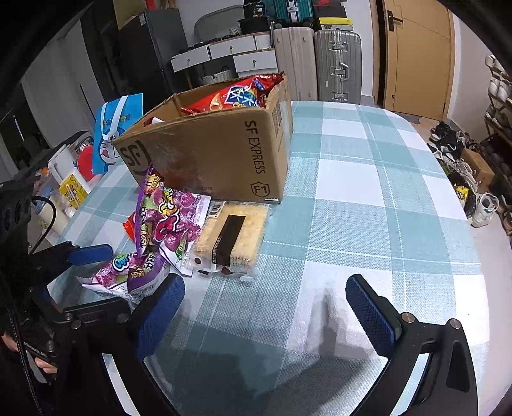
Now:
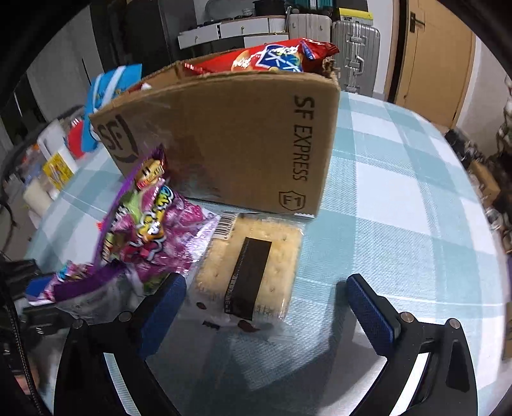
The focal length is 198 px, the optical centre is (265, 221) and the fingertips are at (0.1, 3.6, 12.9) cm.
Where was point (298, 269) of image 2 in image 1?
[266, 235]
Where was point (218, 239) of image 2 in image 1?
[211, 218]
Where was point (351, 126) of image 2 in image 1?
[321, 131]
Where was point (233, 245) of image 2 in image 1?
[220, 220]
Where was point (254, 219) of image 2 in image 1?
[235, 204]
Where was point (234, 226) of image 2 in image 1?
[222, 209]
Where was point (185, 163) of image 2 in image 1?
[186, 170]
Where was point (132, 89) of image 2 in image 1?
[146, 121]
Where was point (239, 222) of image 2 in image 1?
[225, 206]
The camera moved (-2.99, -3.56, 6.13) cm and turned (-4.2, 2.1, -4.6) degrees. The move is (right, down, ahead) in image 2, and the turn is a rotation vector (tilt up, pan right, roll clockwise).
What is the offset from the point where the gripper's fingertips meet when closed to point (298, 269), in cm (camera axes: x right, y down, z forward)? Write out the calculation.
In image 1: (266, 235)
Lens distortion: small
Without the rotation = (266, 235) rotated by (4.2, -2.1, 4.6) degrees = (258, 220)
Shift in y = 220 - 269 = -49 px
Pixels from centre = 220 - 221 = -1 px
Depth = (focal length · move down - pixels from centre · move ahead) / shift = (198 · (-3.56) - (-1) · 6.13) / (-49) = (-704.88 - (-6.13)) / (-49) = -698.75 / (-49) = 14.3 cm
Right of the camera ≈ 2.5 cm
Down from the camera ≈ 3.6 cm
From the fingertips = (right, down, depth) - fingertips = (2.5, 3.6, 14.3) - (0.1, 3.6, 12.9) = (2.4, 0.0, 1.4) cm
Would closing now pinch that exact spot? maybe
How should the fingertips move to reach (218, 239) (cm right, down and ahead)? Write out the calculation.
In image 1: (211, 218)
Lens distortion: small
Without the rotation = (211, 218) rotated by (4.2, -2.1, 4.6) degrees = (204, 199)
Shift in y = 199 - 239 = -40 px
Pixels from centre = 199 - 221 = -22 px
Depth = (focal length · move down - pixels from centre · move ahead) / shift = (198 · (-3.56) - (-22) · 6.13) / (-40) = (-704.88 - (-134.86)) / (-40) = -570.02 / (-40) = 14.3 cm
Right of the camera = (x - centre x) · depth / focal length = (218 - 265) · 14.3 / 198 = -3.4 cm
Down from the camera = (y - centre y) · depth / focal length = (239 - 221) · 14.3 / 198 = 1.3 cm
From the fingertips = (right, down, depth) - fingertips = (-3.4, 1.3, 14.3) - (0.1, 3.6, 12.9) = (-3.5, -2.3, 1.4) cm
Would closing now pinch that exact spot? no
